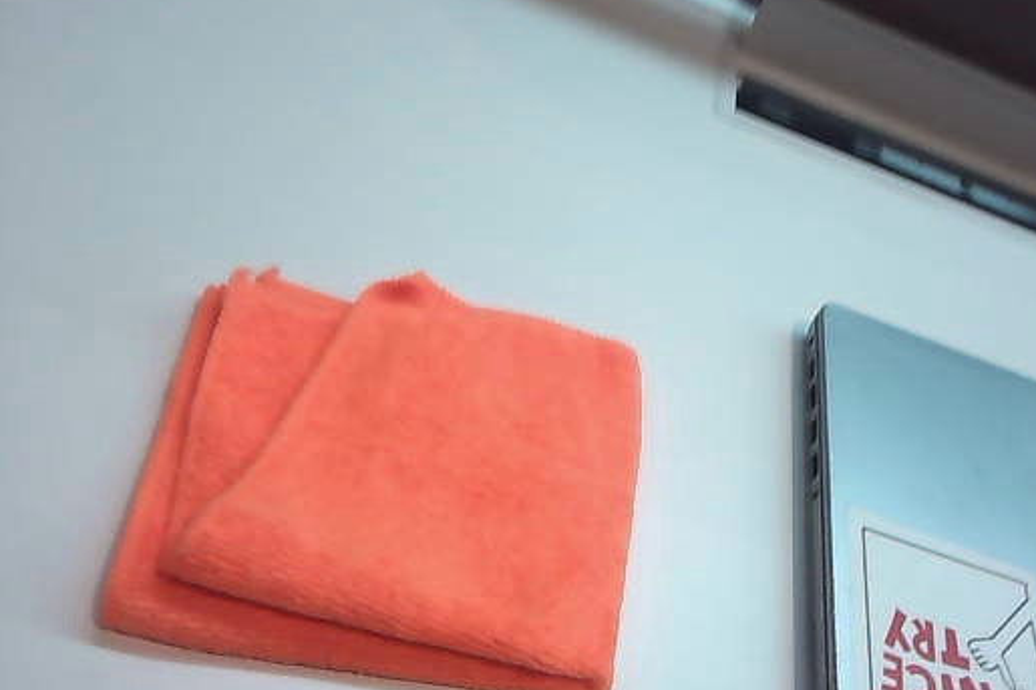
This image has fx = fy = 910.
Would pushing the laptop to the right, as seen from the camera, move it toward the orange rag? Answer: No.
To group a napkin with the laptop, which side of the photo, right or left, should it be placed on? Answer: Right.
